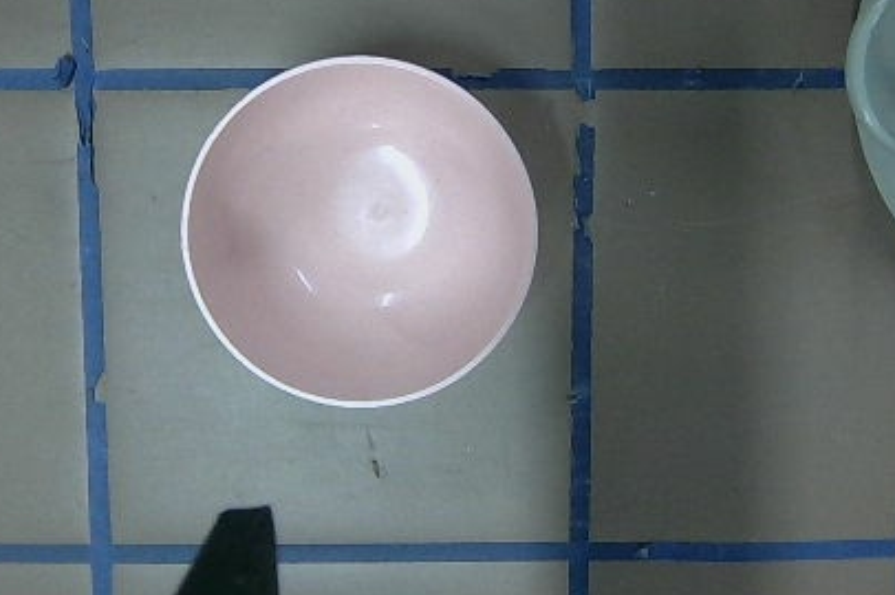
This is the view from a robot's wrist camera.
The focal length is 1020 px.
the pink bowl span across (centimetres) ... 14.9
estimated depth of the pink bowl (centimetres) ... 48.7
